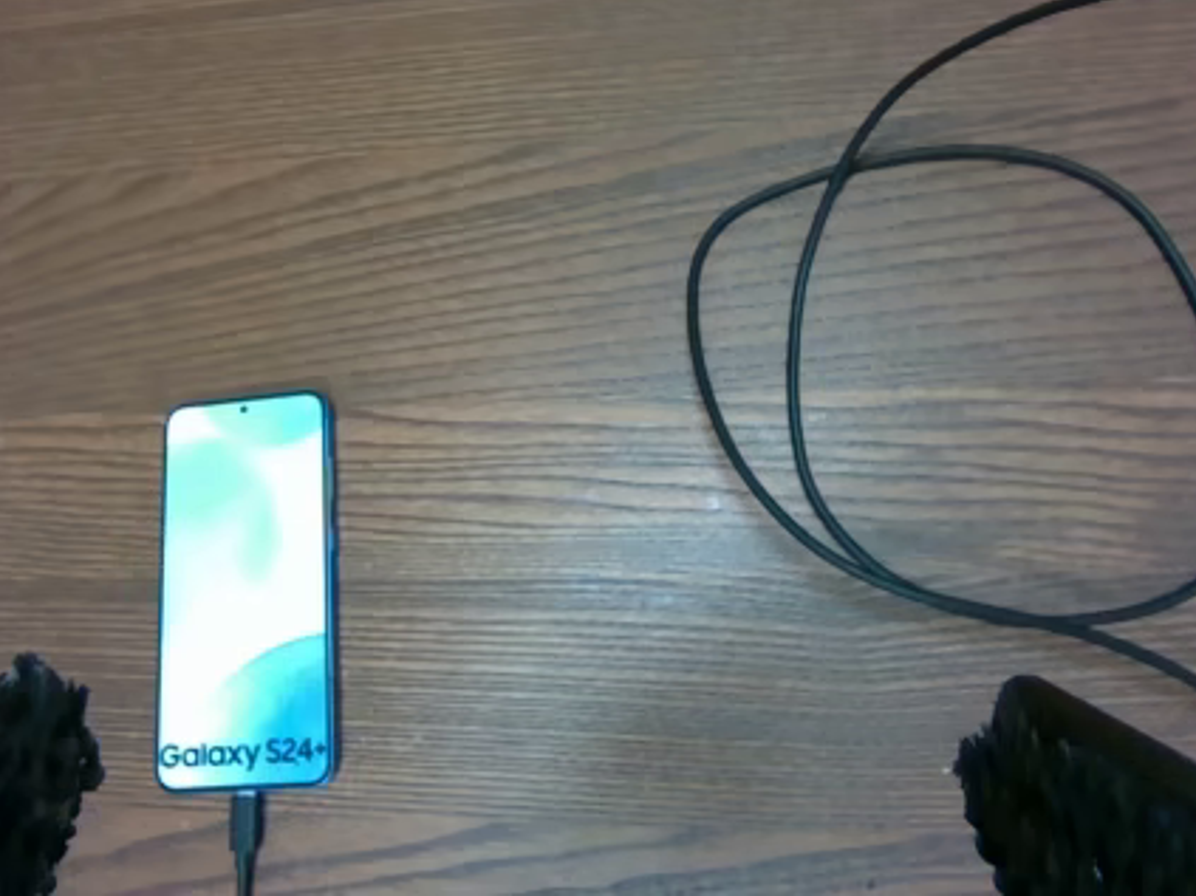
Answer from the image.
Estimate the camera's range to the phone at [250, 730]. approx. 0.361 m
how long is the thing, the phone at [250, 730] approx. 0.156 m
